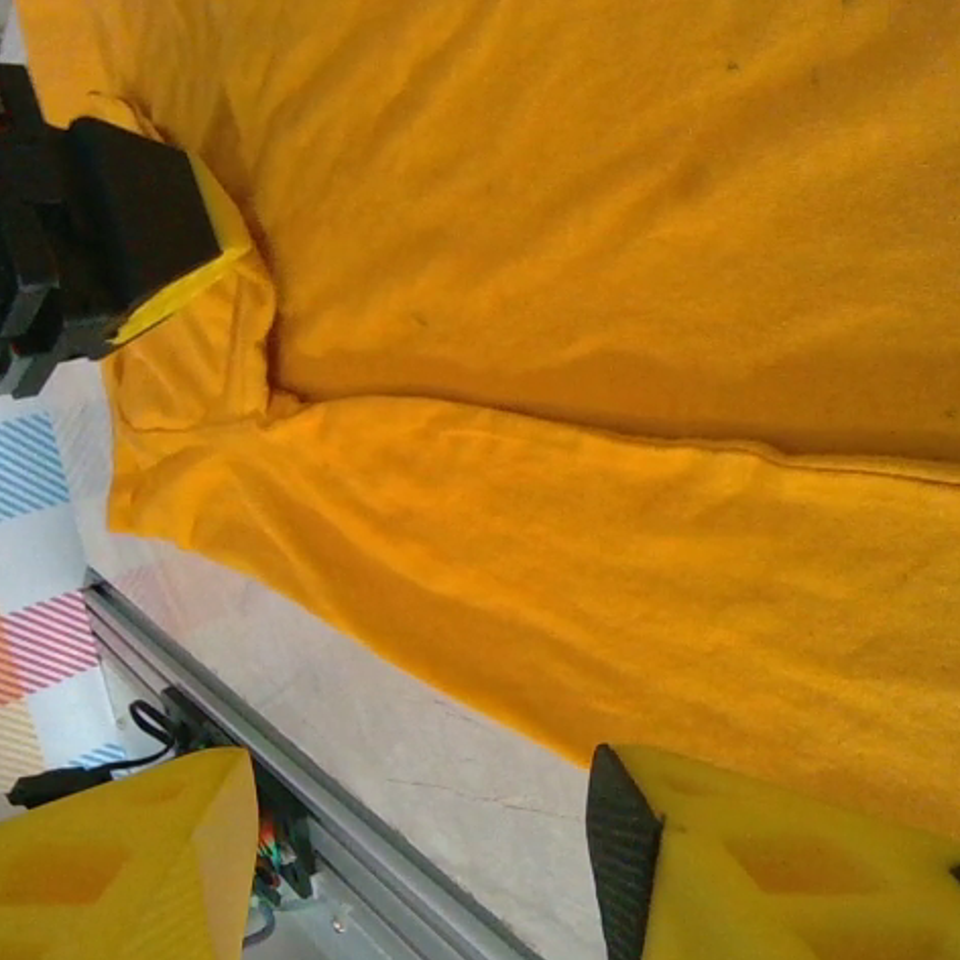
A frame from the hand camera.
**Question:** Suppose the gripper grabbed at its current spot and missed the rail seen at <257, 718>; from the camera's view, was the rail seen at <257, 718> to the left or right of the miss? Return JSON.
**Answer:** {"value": "left"}

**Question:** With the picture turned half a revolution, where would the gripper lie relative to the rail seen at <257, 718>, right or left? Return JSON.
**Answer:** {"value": "left"}

